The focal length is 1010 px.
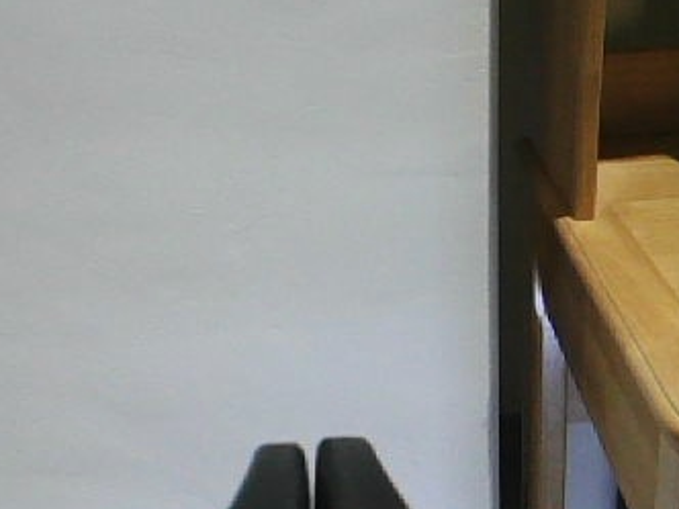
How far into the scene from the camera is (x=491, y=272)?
0.80 metres

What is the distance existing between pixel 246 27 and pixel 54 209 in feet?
0.69

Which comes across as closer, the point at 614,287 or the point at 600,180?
the point at 614,287

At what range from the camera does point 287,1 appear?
73.1 cm

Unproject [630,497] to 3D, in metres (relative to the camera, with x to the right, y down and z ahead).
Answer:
(0.182, 0.153, 0.644)

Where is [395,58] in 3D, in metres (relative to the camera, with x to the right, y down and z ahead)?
(0.041, -0.144, 0.746)

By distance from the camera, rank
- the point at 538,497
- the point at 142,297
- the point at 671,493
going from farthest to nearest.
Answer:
the point at 538,497 → the point at 142,297 → the point at 671,493

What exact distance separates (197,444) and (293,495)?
0.80 meters

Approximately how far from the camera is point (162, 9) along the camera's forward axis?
734 mm

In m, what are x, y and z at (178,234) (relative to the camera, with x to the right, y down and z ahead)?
(-0.127, -0.016, 0.800)

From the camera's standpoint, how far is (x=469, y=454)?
0.88 m

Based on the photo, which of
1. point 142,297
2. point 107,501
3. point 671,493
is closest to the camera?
point 671,493

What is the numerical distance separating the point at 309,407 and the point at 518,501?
0.36 m

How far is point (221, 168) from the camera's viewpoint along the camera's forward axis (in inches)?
30.69

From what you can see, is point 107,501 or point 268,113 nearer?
point 268,113

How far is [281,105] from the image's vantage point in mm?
761

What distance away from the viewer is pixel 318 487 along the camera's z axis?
0.11 meters

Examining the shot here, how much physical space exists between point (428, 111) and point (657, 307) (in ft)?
0.74

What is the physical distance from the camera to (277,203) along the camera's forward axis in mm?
790

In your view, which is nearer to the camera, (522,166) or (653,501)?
(653,501)

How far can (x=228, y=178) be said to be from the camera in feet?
2.57

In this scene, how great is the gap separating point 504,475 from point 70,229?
51.4cm

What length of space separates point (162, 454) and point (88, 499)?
0.275ft
